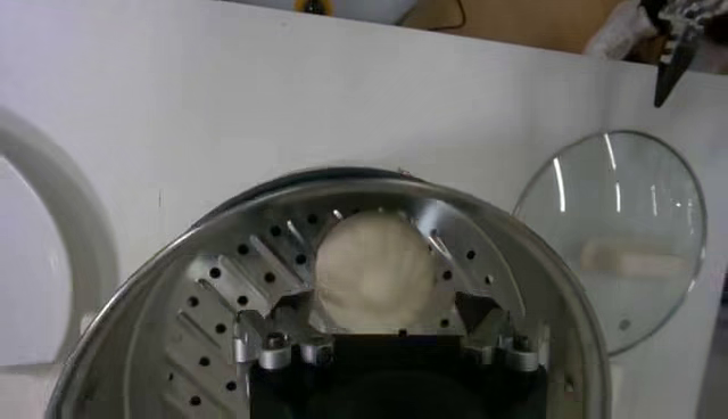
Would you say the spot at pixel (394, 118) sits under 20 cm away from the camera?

no

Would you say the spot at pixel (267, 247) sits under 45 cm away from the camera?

yes

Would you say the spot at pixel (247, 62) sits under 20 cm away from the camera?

no

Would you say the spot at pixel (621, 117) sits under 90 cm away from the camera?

yes

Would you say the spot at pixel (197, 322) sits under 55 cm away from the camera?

yes

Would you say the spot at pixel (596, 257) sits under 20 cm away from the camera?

no

